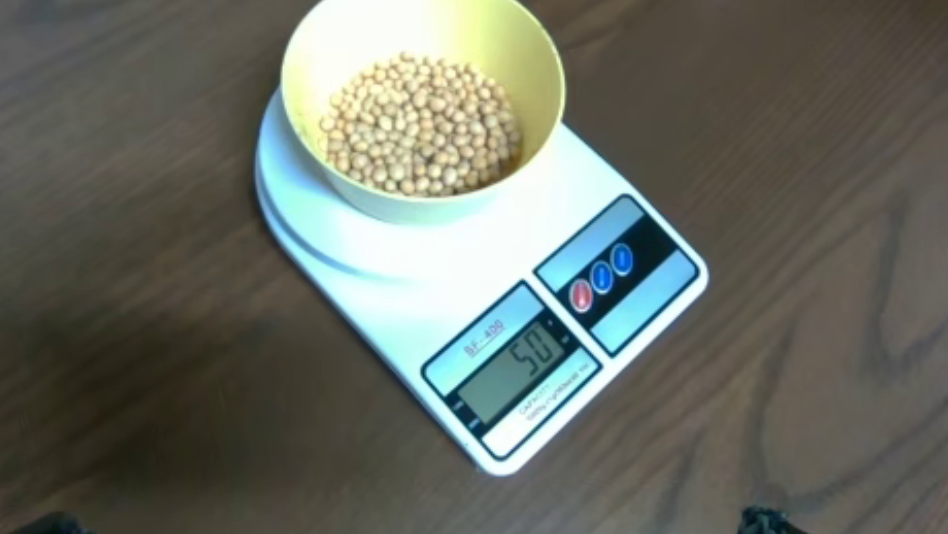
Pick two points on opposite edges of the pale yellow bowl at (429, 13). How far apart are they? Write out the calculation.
True size ≈ 11.5 cm
Edges: (308, 149), (544, 31)
Size in pixels = √((544 − 308)² + (149 − 31)²) = 264 px
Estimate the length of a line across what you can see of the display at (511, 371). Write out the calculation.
True size ≈ 5.1 cm
Edges: (470, 408), (552, 336)
Size in pixels = √((552 − 470)² + (408 − 336)²) = 109 px
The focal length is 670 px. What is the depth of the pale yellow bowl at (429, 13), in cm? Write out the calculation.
Depth = focal length × true size / size in pixels = 670 × 11.5 / 264 = 29.2 cm
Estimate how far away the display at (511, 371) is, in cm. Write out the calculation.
Depth = focal length × true size / size in pixels = 670 × 5.1 / 109 = 31.3 cm
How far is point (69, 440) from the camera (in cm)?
30.2
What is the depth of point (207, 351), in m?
0.32
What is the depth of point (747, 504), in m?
0.30
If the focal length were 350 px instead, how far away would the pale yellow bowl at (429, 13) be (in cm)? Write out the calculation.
Depth = focal length × true size / size in pixels = 350 × 11.5 / 264 = 15.2 cm
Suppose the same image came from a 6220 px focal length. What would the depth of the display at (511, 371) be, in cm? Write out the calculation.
Depth = focal length × true size / size in pixels = 6220 × 5.1 / 109 = 291.0 cm
